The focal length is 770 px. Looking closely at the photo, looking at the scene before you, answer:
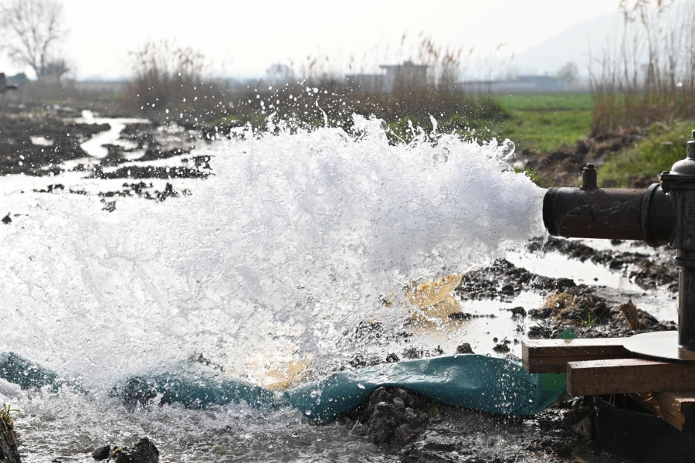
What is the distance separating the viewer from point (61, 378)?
4.55 meters

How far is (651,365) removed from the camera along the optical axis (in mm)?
3537

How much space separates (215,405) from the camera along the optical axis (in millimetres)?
4316

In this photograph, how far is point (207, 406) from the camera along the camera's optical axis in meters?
4.32

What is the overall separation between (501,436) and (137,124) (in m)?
22.8

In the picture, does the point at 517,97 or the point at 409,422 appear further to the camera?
the point at 517,97

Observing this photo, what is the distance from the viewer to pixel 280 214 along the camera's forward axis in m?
4.59

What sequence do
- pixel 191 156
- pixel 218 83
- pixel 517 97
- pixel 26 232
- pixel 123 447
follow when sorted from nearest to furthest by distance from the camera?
1. pixel 123 447
2. pixel 26 232
3. pixel 191 156
4. pixel 218 83
5. pixel 517 97

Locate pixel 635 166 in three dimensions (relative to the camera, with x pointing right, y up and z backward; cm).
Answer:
(455, 103, -1223)

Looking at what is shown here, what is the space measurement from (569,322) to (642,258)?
9.54ft

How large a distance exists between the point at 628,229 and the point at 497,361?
109cm

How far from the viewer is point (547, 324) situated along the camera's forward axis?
5.74m

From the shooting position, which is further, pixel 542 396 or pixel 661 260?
pixel 661 260

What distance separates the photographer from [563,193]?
3859mm

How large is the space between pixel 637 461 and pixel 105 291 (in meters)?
3.18

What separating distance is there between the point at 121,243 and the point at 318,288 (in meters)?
1.34

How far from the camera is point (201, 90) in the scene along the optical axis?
1709cm

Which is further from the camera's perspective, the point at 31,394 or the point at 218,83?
the point at 218,83

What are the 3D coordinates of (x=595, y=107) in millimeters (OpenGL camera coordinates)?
(5170, 2573, -16109)

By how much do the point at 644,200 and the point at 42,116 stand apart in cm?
2826

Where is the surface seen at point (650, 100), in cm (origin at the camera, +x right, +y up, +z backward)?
(583, 251, -1488)

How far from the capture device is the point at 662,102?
47.5 ft

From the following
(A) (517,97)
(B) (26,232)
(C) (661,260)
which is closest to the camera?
(B) (26,232)
